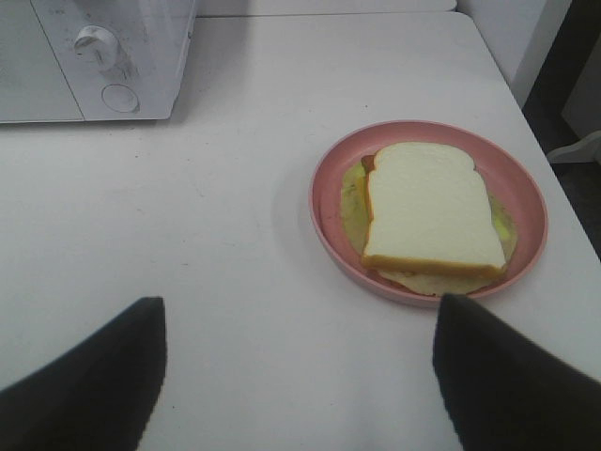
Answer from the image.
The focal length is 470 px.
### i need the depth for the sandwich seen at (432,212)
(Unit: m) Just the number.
0.383

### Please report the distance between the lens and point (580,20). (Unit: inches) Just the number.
65.0

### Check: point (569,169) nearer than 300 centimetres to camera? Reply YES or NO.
YES

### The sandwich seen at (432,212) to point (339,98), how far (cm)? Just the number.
23.7

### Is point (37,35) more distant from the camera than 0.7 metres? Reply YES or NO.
NO

